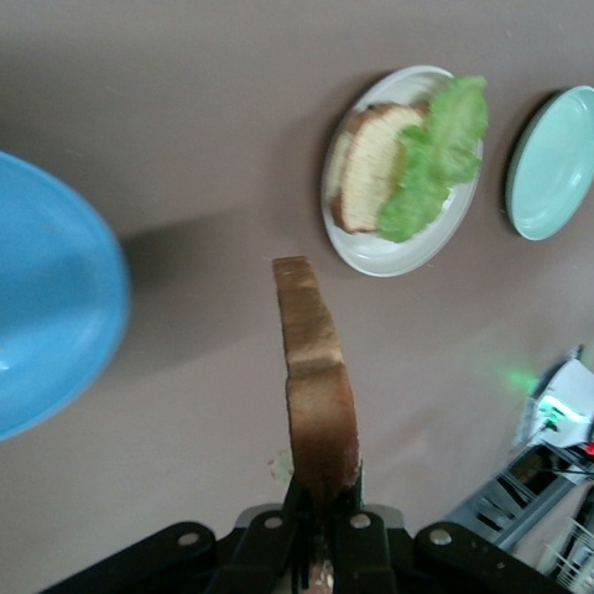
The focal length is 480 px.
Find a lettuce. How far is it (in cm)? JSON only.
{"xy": [441, 161], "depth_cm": 43.7}
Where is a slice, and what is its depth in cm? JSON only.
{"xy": [366, 167], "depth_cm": 39.6}
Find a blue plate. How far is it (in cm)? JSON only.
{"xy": [558, 151], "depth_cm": 65.1}
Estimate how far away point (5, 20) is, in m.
0.251
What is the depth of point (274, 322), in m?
0.464
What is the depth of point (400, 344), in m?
0.623
